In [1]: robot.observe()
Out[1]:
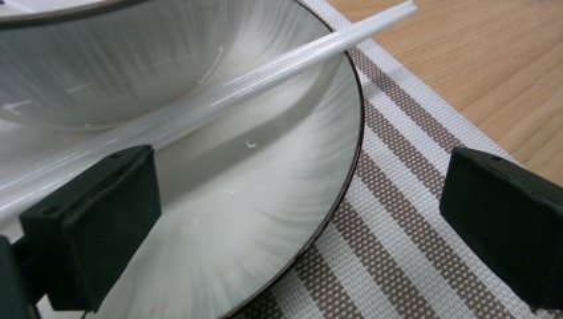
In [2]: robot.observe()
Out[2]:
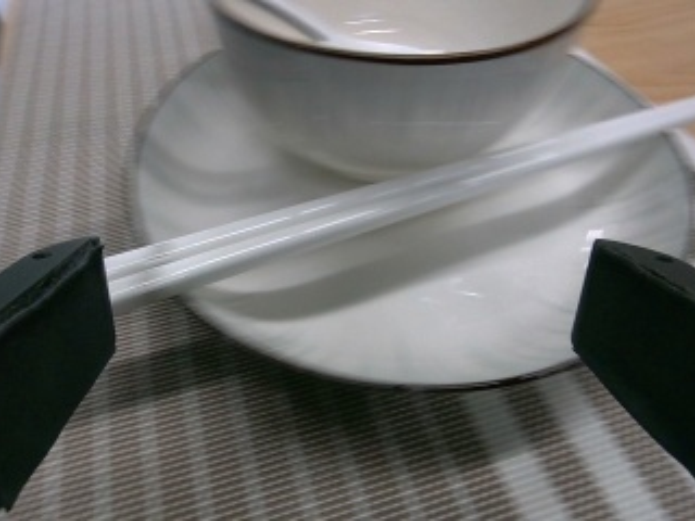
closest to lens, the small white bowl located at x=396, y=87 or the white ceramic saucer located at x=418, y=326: the small white bowl
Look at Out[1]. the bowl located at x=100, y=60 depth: 67 millimetres
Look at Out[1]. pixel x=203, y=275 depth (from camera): 91 millimetres
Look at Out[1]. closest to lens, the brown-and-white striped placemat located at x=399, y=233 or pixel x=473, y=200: pixel x=473, y=200
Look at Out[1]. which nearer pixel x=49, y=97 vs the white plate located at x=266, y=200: pixel x=49, y=97
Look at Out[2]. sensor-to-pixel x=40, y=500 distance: 115 millimetres
